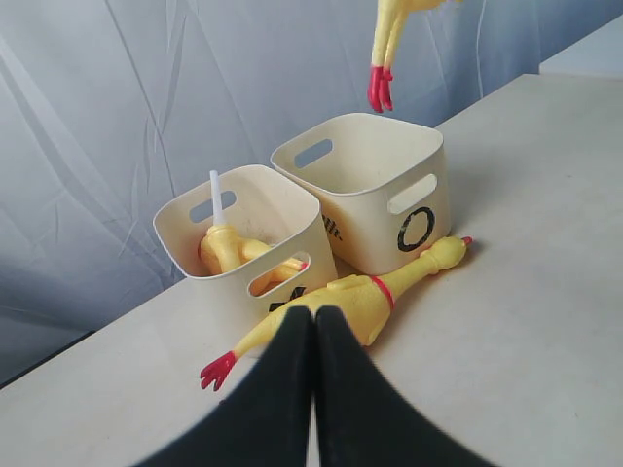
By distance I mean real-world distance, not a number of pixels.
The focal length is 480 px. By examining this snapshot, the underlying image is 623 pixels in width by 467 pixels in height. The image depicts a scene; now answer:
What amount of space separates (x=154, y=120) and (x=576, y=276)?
2.180ft

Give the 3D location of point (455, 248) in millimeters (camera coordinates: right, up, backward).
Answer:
(182, -47, -605)

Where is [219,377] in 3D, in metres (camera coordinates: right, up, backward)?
(-0.097, -0.177, -0.516)

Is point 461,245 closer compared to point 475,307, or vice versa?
point 475,307

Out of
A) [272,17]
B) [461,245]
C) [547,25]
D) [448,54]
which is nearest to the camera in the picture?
[461,245]

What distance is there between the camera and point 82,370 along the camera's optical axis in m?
0.67

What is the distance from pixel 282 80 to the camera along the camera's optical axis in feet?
2.98

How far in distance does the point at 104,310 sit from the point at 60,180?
0.29 meters

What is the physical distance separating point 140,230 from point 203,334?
1.001ft

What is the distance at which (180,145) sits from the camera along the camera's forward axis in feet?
2.79

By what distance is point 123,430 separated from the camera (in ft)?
1.84

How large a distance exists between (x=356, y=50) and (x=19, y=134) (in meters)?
0.61

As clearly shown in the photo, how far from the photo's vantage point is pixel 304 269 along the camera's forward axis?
1.805ft

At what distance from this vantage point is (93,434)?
1.867ft

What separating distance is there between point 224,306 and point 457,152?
1.771 feet

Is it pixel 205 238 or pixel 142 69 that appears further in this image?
pixel 142 69

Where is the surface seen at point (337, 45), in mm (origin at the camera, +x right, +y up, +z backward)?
(52, 323, -933)

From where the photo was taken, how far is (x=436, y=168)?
1.964 ft

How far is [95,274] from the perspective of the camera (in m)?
0.89

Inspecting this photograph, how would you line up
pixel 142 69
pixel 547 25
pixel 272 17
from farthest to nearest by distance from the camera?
pixel 547 25
pixel 272 17
pixel 142 69

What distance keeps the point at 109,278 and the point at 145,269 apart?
64 millimetres

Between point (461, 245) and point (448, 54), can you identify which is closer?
point (461, 245)

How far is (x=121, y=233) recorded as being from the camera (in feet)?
2.84
